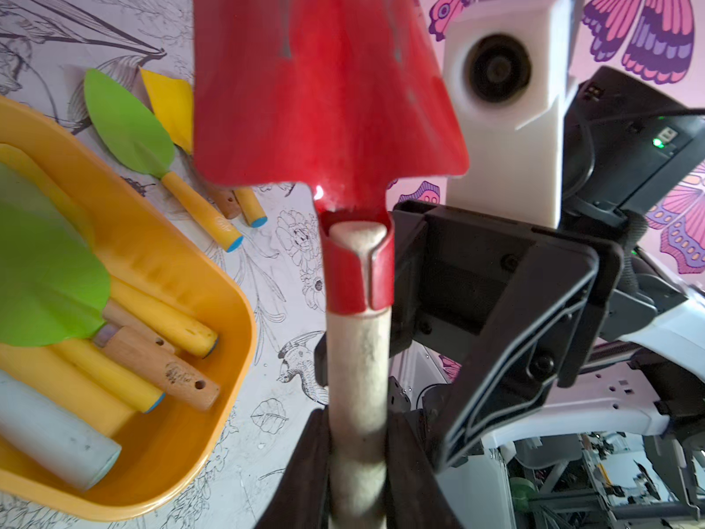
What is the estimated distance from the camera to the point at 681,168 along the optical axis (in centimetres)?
13.4

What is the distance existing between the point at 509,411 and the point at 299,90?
117mm

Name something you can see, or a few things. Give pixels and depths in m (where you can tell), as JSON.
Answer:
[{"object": "green-bladed trowel", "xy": [28, 274], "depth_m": 0.191}, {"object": "yellow blade", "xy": [170, 109], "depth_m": 0.364}, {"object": "shovel", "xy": [358, 366]}]

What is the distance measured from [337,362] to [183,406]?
238 mm

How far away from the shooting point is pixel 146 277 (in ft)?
0.869

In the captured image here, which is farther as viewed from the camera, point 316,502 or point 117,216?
point 117,216

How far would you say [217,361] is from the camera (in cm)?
26.5

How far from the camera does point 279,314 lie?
1.295ft

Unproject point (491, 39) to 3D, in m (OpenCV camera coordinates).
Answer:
(0.039, -0.059, 0.081)

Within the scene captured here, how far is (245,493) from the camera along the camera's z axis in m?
0.274

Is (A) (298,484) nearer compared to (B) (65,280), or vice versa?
(A) (298,484)

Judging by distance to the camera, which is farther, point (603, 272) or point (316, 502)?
point (603, 272)

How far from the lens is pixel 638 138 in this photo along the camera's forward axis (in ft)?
0.451

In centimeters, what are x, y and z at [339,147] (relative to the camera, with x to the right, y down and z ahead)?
(-0.3, -2.3, 6.0)

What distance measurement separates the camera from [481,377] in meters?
0.085

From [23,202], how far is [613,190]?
35.8cm

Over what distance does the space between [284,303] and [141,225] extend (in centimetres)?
20.3

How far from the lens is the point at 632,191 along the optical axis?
0.474 feet
